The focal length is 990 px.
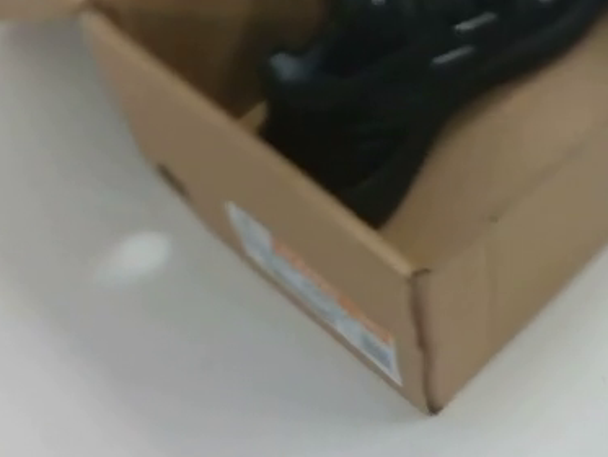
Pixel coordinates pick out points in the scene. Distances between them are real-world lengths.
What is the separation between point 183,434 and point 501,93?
0.245 metres

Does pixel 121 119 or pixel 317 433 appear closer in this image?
pixel 317 433

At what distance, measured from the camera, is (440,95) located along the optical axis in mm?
492

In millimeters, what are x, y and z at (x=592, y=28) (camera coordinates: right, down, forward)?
(158, -109, 546)

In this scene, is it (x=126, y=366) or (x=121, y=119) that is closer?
(x=126, y=366)

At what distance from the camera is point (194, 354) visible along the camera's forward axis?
490 millimetres

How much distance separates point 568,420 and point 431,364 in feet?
0.261

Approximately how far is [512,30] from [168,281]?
21.8 centimetres

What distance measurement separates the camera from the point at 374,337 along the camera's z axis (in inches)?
16.27

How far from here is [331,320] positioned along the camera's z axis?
1.473 ft

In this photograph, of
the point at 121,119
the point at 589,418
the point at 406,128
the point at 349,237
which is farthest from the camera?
the point at 121,119

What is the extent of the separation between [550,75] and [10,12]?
0.969ft

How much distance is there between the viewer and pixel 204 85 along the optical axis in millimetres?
515

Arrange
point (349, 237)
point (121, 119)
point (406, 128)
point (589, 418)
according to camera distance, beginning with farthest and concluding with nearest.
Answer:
point (121, 119) > point (406, 128) > point (589, 418) > point (349, 237)

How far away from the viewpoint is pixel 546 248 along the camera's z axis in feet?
1.327

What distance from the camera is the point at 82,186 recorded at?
56.5 cm

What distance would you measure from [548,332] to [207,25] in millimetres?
222

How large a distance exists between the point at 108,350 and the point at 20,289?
0.068 metres

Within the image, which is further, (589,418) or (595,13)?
(595,13)

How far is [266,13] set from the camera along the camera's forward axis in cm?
51.8

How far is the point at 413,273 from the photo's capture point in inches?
13.22

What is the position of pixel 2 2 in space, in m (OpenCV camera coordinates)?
(-0.164, -0.123, 0.550)

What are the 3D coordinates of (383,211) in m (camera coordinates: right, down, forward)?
(0.040, -0.009, 0.498)
